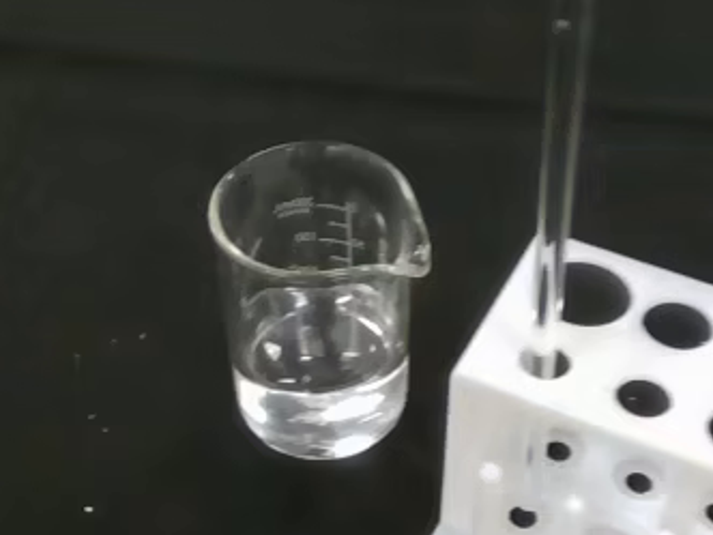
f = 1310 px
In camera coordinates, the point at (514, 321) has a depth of 15.9in.
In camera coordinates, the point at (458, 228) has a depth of 22.1in.
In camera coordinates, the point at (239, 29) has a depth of 26.3in.
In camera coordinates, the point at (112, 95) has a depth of 24.8in.
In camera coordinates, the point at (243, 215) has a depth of 17.6in.
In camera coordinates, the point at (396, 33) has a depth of 26.2in.
